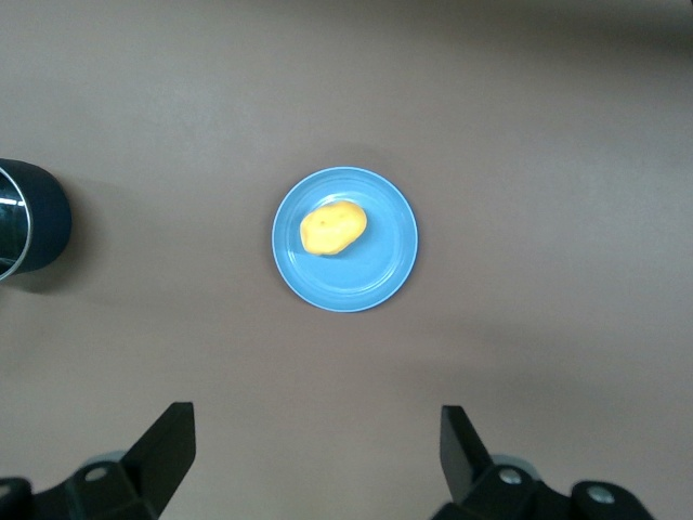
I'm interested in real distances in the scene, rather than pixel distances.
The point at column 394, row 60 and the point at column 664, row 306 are 51.7cm apart.
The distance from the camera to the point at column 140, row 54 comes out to 57.1cm.
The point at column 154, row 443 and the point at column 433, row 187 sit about 51.9cm from each other.
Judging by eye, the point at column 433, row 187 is 58.4cm from the camera.
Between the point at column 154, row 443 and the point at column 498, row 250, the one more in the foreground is the point at column 154, row 443.
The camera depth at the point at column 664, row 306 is 59.7cm.
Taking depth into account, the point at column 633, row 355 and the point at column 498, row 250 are 25.7cm apart.
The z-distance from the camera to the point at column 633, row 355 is 60.8cm.
